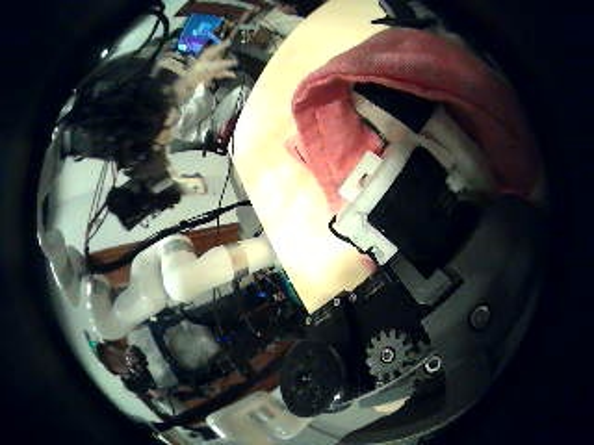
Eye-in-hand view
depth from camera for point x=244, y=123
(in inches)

roughly 15.6 in

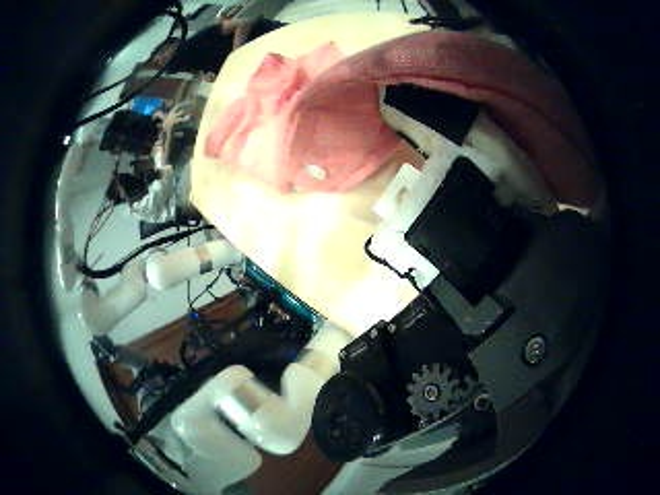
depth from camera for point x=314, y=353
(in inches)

roughly 10.6 in

